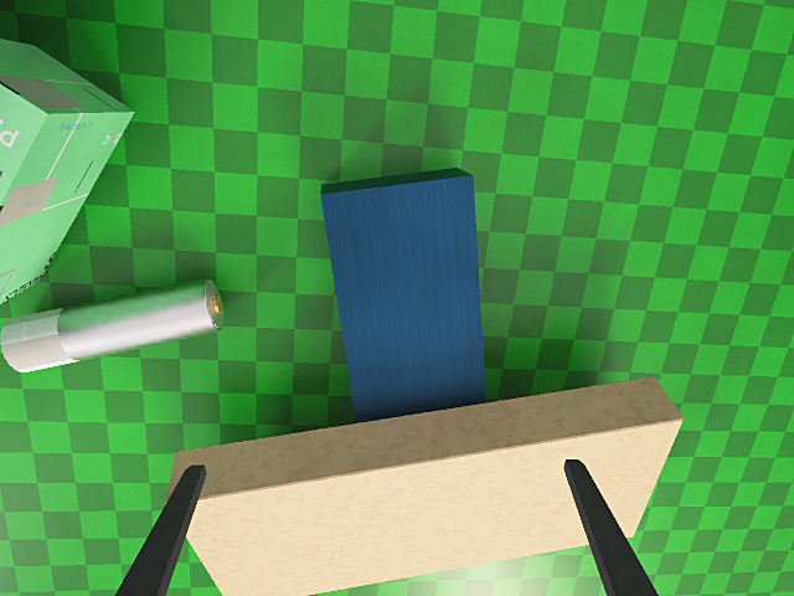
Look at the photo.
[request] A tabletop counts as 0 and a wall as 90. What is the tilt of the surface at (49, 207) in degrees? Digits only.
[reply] 90
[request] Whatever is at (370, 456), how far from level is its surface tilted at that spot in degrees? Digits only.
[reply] 71
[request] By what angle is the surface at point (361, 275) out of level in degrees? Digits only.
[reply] 0
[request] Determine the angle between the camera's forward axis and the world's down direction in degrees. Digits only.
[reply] 21
